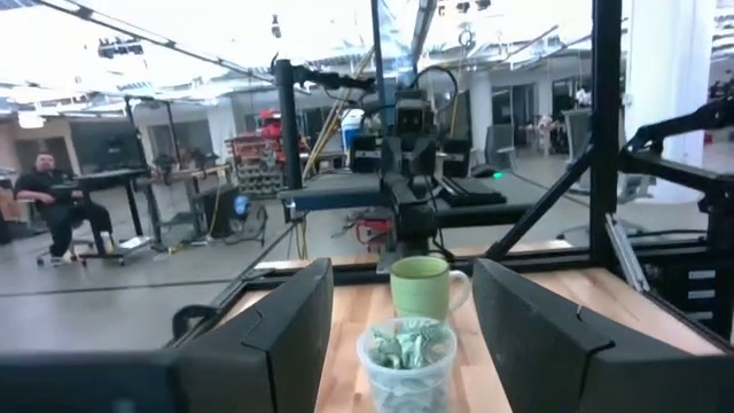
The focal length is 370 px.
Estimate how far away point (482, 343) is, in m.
0.462
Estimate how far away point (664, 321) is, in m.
0.463
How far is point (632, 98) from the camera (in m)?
2.542
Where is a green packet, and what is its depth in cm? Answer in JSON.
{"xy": [408, 349], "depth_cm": 36.0}
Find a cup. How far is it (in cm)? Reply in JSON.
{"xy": [427, 304], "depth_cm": 45.2}
